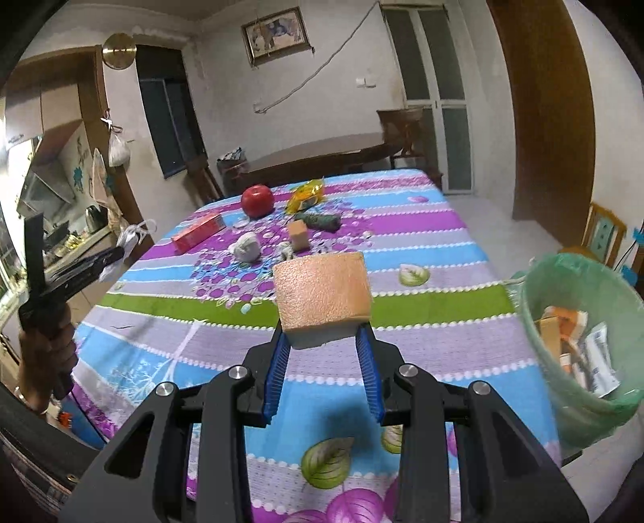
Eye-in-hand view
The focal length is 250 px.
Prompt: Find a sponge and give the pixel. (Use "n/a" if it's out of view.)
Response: (322, 290)

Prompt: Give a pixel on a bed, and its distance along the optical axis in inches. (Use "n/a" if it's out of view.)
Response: n/a

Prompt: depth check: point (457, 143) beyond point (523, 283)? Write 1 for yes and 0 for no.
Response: 1

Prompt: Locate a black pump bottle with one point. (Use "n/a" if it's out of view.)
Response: n/a

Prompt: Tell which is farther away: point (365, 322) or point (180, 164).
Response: Point (180, 164), by depth.

